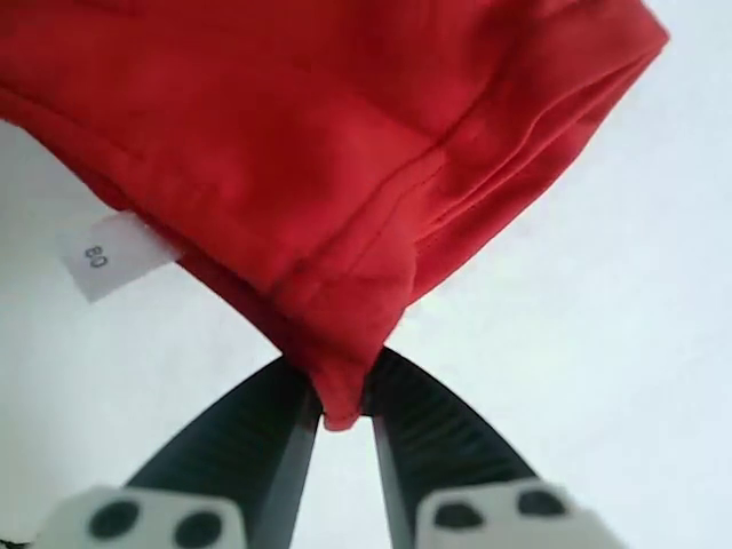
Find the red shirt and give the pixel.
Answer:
[343, 148]

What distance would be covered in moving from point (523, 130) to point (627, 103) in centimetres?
4.6

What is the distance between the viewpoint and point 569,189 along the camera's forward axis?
0.186 m

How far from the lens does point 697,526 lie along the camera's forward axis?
24.5cm

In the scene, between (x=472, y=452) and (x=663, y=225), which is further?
(x=663, y=225)

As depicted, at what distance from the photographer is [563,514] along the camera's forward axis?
7.3 centimetres

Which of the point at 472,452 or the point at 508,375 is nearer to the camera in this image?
the point at 472,452

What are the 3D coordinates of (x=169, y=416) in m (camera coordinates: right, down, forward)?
(-0.085, 0.058, 0.212)

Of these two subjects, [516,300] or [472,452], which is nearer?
[472,452]

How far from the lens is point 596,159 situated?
182mm

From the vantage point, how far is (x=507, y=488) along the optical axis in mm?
79

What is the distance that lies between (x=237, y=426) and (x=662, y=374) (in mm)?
186

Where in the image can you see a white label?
(109, 253)

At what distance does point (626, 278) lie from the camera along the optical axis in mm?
198

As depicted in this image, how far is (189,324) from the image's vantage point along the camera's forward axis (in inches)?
7.82

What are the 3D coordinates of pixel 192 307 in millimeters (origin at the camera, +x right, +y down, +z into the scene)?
(-70, 12, 196)

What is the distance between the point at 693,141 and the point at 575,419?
11.8 centimetres

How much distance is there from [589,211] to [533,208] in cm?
2.1

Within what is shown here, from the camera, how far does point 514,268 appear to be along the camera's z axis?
7.71 inches
